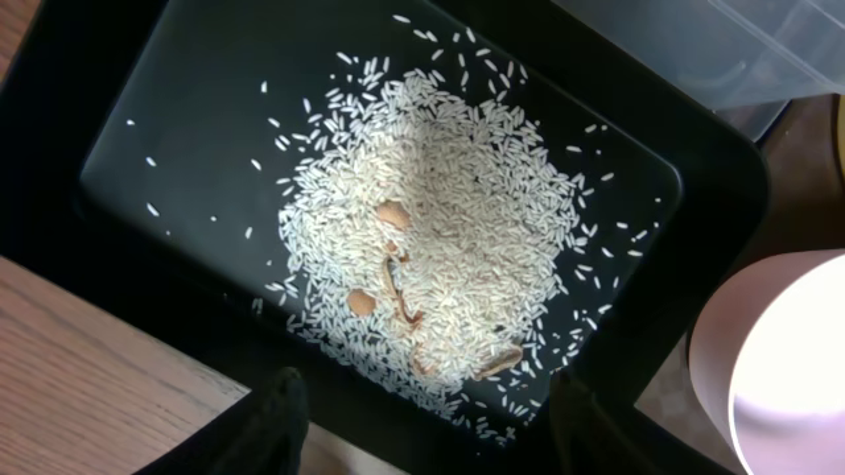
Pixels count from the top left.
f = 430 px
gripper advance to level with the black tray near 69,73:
0.11 m
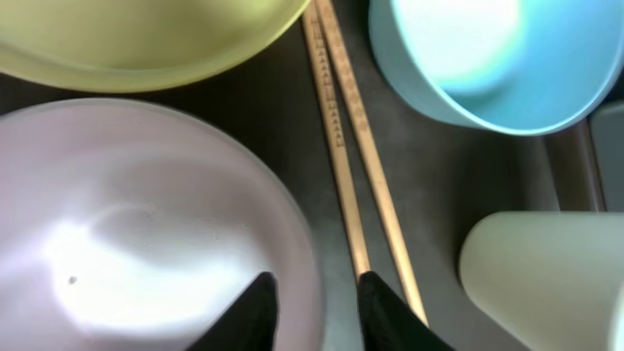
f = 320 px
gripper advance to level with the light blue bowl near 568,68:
0.09 m
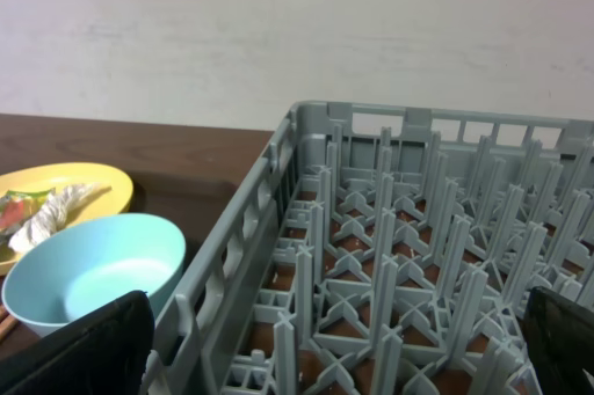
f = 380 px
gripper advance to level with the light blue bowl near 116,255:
0.20 m
